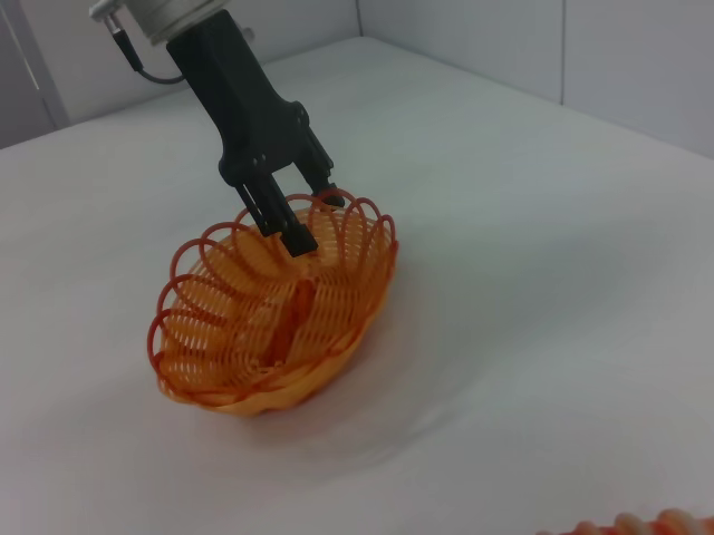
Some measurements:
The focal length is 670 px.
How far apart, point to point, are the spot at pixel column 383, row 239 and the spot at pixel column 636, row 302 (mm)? ~150 mm
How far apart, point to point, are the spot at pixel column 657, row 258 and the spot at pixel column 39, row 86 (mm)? ~688 mm
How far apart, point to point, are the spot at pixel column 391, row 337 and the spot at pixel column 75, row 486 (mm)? ~179 mm
